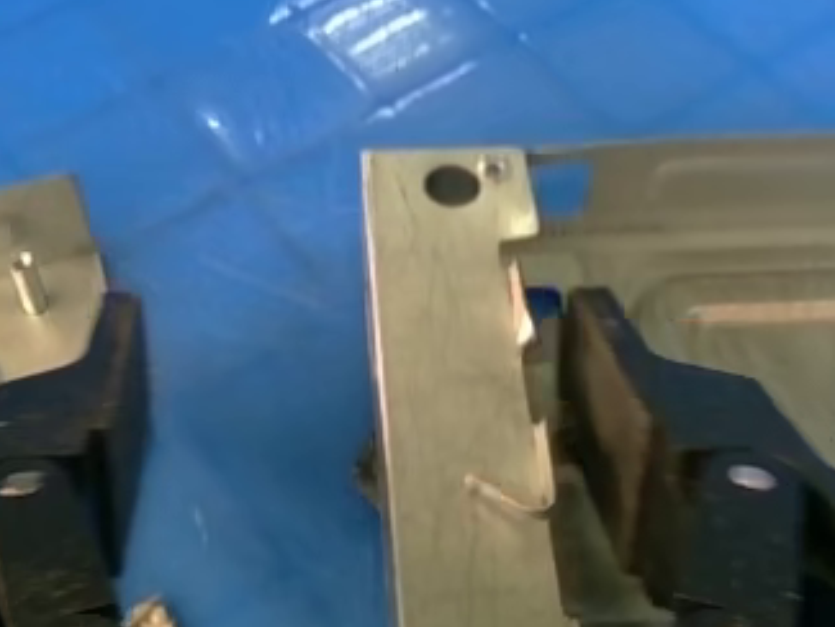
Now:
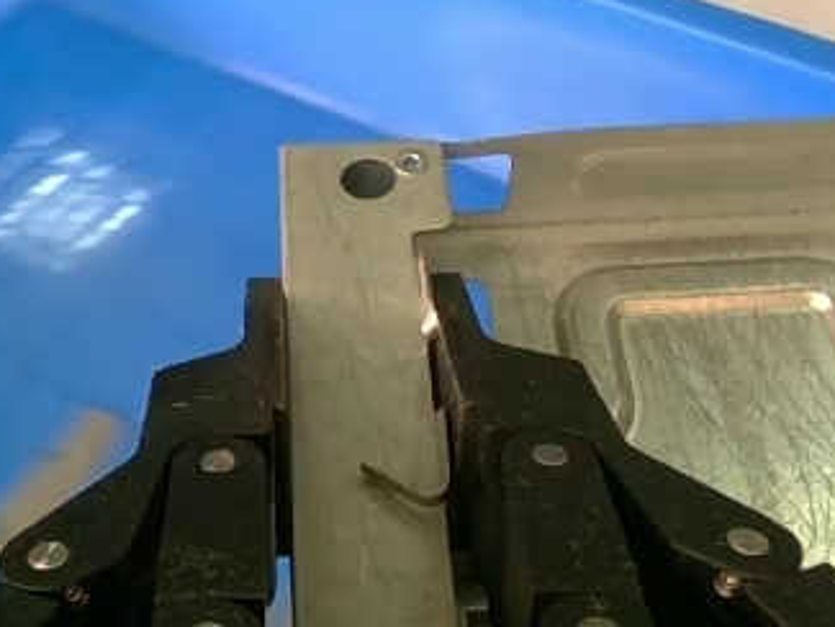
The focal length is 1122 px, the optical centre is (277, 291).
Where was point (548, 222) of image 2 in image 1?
moved
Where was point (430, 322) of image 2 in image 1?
moved
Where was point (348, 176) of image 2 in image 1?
moved
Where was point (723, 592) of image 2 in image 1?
on the gripper
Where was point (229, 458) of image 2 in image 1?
on the gripper
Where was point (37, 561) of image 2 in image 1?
on the gripper
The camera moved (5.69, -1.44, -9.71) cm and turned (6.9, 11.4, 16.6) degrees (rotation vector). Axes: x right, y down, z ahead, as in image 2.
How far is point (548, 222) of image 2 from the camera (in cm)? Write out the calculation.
Same point in image 1: it moved, so can't triangulate
Depth by eye ≈ 18.8 cm
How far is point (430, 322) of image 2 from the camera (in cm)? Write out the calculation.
Same point in image 1: it moved, so can't triangulate
Depth by eye ≈ 15.4 cm
